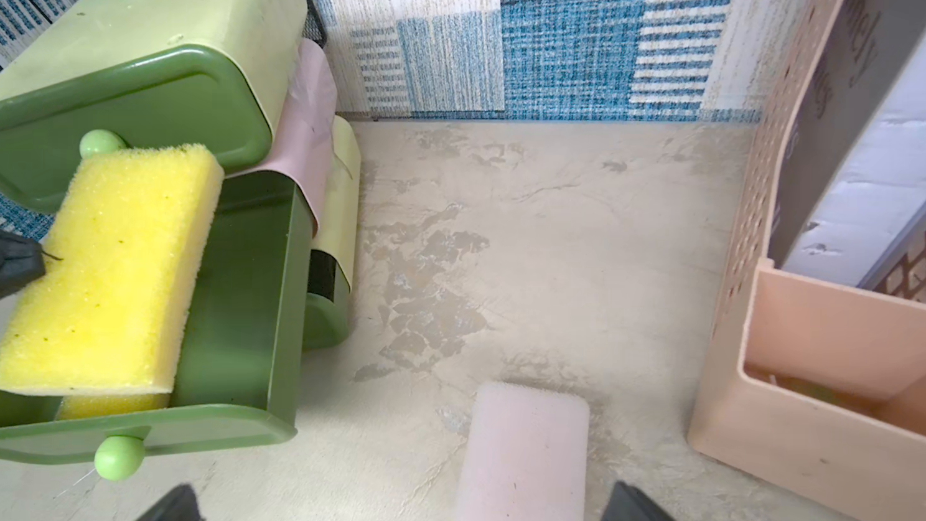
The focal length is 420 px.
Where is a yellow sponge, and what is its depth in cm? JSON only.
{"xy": [94, 336], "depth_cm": 17.7}
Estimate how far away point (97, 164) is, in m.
0.22
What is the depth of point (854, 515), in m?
0.22
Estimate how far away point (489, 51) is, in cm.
49.7
